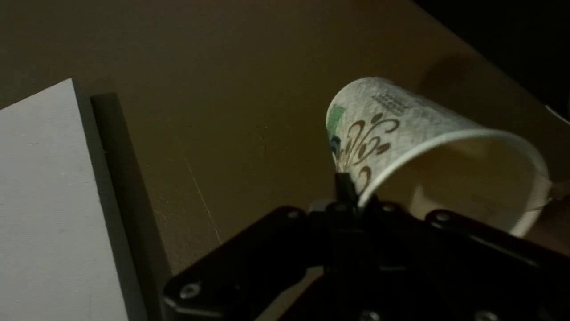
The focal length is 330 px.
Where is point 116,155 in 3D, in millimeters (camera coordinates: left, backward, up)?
(241, -461, 9)

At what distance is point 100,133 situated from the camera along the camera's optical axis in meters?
0.484

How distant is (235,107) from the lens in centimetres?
47.4

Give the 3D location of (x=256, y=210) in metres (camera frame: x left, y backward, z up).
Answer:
(0.037, -0.390, -0.059)

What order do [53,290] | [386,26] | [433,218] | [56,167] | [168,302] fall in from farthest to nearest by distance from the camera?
[386,26] > [56,167] > [53,290] > [433,218] > [168,302]

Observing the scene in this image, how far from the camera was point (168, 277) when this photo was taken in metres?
0.365

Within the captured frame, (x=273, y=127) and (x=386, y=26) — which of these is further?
(x=386, y=26)

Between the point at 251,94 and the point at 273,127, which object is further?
the point at 251,94

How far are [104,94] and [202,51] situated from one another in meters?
0.172

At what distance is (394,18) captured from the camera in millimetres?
522

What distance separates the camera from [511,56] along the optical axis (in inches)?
16.47

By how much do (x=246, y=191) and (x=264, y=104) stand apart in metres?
0.136

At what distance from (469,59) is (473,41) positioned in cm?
2.5

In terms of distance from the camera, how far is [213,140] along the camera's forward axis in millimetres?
450

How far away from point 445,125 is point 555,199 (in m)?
0.327

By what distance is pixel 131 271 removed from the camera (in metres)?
0.362

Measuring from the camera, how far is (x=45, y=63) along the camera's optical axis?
1.912ft

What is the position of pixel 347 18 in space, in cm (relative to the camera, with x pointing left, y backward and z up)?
(-9.8, -53.7, 23.5)

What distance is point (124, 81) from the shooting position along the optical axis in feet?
1.749

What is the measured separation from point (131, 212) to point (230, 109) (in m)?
0.191

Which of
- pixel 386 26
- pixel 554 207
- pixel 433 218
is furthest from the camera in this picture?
pixel 386 26

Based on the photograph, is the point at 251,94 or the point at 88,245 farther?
the point at 251,94

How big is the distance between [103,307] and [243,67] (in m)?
0.366
